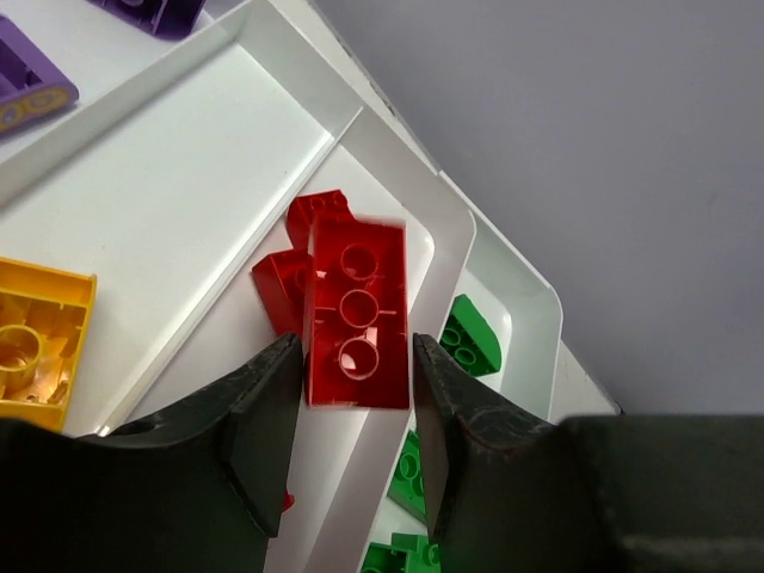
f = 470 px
Which is safer from a crop that removes the bottom part of the photo, the green lego near <468, 339> or the purple lego near <36, 88>?

The purple lego

Someone named the side of the purple lego near <36, 88> that the green lego near <468, 339> is on and got it wrong. Which side did they name, right or left?

Left

With scissors working down from the picture's top, which of the purple lego near <36, 88> or the green lego near <468, 339> do they reach first?

The purple lego

Approaching the green lego near <468, 339> to sweep it over to the purple lego near <36, 88>: come at it from the left or right, in camera terms?

Right

